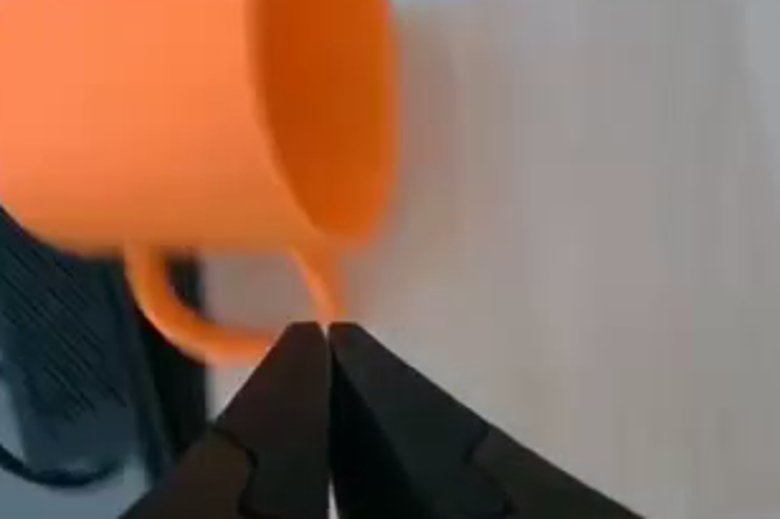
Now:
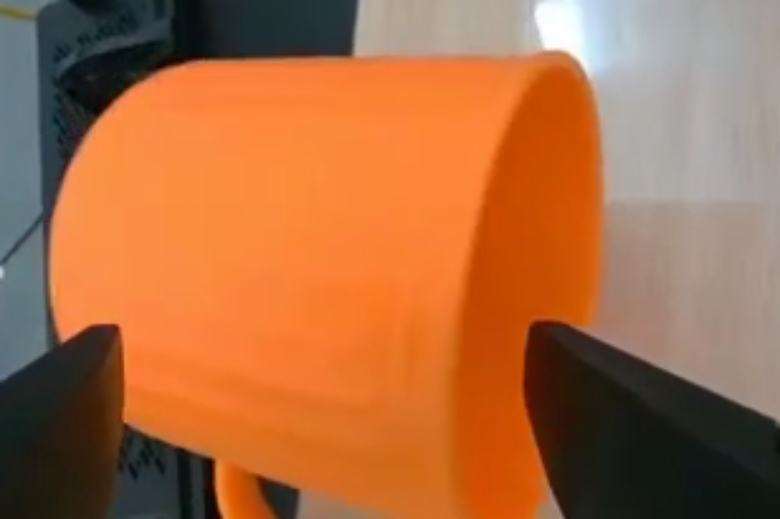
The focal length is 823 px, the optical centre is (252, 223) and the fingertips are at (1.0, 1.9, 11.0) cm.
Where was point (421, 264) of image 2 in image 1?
[227, 52]
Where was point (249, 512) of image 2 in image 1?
[168, 309]
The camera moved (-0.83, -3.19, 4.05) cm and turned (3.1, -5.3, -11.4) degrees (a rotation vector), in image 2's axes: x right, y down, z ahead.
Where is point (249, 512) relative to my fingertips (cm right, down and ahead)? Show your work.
Same point in image 1: (168, 309)
Lens distortion: small
Corrected for the turn = (168, 309) rotated by (-3.1, 5.3, 11.4) degrees = (224, 343)
Disparity in y = 343 - 512 = -169 px
Pixels from centre = 343 - 223 = 120 px
Depth = (focal length × move down - pixels from centre × move ahead) / disparity = (823 × (-3.19) - 120 × 4.05) / (-169) = (-2625.37 - 486) / (-169) = -3111.37 / (-169) = 18.4 cm
Right of the camera = (x - centre x) × depth / focal length = (249 - 252) × 18.4 / 823 = -0.1 cm
Down from the camera = (y - centre y) × depth / focal length = (512 - 223) × 18.4 / 823 = 6.5 cm
Offset = (right, down, depth) - fingertips = (-0.1, 6.5, 18.4) - (1.0, 1.9, 11.0) = (-1.1, 4.6, 7.4) cm
Between the fingers? no
